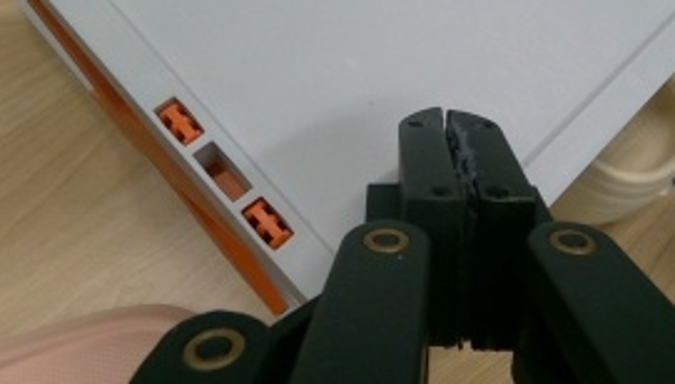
Along the camera's optical axis, how much farther is the point at (56, 372) than the point at (481, 36)? Answer: 109 millimeters
As seen in the photo, which lies farther from the camera: the point at (447, 108) or the point at (63, 295)? Answer: the point at (63, 295)
What distance is there between the point at (481, 36) and the point at (536, 123)? Answer: 24 millimeters
what is distance of the point at (648, 170) to the camera Answer: 245 millimeters
In three-dimensional space, how far apart are the point at (648, 170) and the point at (63, 295)? Answer: 279 millimeters
what depth is the point at (325, 370) at Answer: 54 millimeters
Work out how far the point at (536, 123) is from the camera's viewpoint. Answer: 116 millimeters
How far would I have to move to get from the point at (325, 370) to the point at (447, 108) in a straight line? Answer: 63 millimeters
